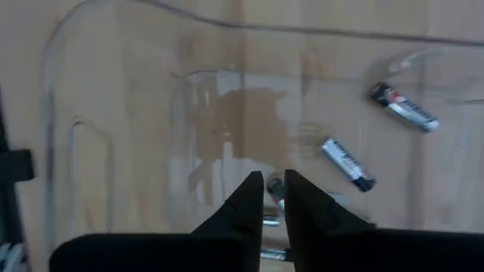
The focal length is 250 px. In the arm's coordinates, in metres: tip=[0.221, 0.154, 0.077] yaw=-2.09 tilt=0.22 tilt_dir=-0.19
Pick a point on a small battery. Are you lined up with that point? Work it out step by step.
Small battery: pixel (274, 185)
Where the gripper would land: (266, 145)
Gap right in the image ~ 0.007 m
Gap up in the image ~ -0.031 m
Image right, in the arm's axes = (cos(yaw), sin(yaw)) = (cos(-2.09), sin(-2.09)) = (-0.496, -0.868)
Image up, in the arm's axes = (-sin(yaw), cos(yaw)) = (0.868, -0.496)
Move = gap right * image right + gap up * image up = 0.007 * (-0.496, -0.868) + (-0.031) * (0.868, -0.496) = (-0.030, 0.009) m
New position = tip + move = (0.221, 0.154) + (-0.030, 0.009) = (0.191, 0.163) m
Length of the move = sqrt((-0.030)**2 + 0.009**2) = 0.031 m
Lined up (within 0.02 m)? 0.031 >= 0.02, so no
